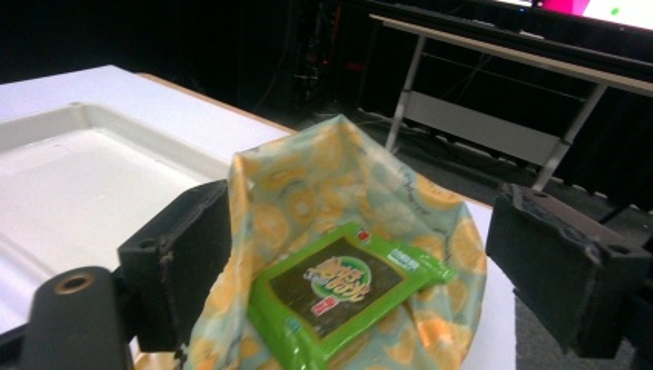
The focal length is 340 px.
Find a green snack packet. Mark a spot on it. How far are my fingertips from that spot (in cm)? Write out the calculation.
Where the fingertips would meet: pixel (352, 204), depth ≈ 11.2 cm
Green snack packet: pixel (327, 292), depth ≈ 27.6 cm
Forward = object depth − fingertip depth = 27.6 − 11.2 = 16.4 cm
Right of the fingertips ≈ -0.8 cm
Down from the fingertips ≈ 8.2 cm
Total distance = √(forward² + right² + down²) = √(16.4² + (-0.8)² + 8.2²) = 18.4 cm
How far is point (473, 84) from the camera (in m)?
1.710
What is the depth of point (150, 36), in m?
1.426
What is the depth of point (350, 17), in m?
1.963
